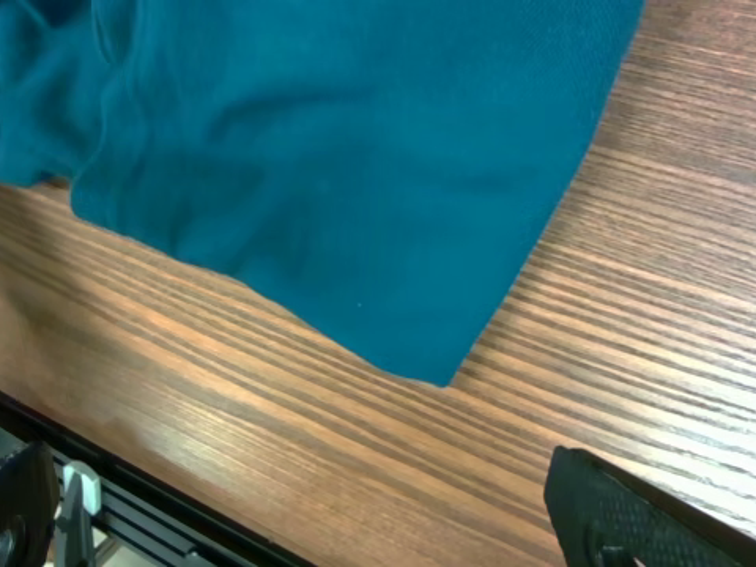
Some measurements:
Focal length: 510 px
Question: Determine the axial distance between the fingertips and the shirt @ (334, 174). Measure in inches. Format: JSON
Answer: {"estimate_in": 5.4}

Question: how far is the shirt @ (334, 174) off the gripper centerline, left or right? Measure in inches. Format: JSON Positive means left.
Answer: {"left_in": -0.3}

